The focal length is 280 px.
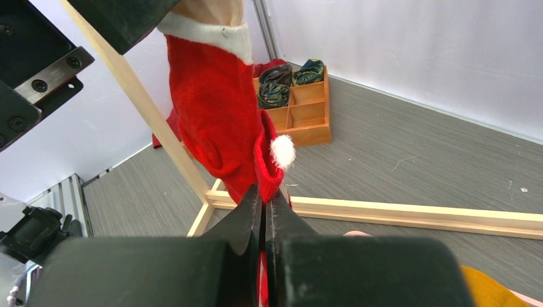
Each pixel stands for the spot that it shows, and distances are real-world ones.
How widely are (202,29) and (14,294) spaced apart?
690 millimetres

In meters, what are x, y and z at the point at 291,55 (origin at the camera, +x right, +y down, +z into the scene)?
(0.065, -0.321, 0.916)

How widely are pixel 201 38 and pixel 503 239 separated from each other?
455 mm

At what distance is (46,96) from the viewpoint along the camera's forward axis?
13.4 cm

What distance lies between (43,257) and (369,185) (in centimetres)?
60.1

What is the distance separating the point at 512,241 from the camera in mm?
367

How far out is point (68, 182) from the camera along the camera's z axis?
0.753m

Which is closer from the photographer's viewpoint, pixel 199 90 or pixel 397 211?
pixel 199 90

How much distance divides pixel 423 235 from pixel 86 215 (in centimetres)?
68.9

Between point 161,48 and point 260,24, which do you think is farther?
point 260,24

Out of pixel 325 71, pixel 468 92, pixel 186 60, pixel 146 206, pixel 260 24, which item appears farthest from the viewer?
pixel 260 24

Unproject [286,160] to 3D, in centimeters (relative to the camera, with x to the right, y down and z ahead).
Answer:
(0.7, 0.3, 12.7)

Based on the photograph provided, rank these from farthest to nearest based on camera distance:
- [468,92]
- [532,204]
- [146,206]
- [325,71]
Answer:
[325,71], [146,206], [468,92], [532,204]

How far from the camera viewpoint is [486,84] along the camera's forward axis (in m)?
0.501

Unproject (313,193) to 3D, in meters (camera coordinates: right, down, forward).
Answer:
(0.077, 0.074, 0.511)

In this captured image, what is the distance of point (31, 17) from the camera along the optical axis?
0.135m

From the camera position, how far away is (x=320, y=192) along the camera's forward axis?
50.8 cm

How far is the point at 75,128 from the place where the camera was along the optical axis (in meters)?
0.733

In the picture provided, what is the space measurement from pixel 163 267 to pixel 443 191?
0.506 meters

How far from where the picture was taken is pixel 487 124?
0.539 meters

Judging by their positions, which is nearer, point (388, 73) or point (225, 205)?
point (225, 205)

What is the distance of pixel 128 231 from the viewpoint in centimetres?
58.0

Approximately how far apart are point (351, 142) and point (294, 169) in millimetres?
133
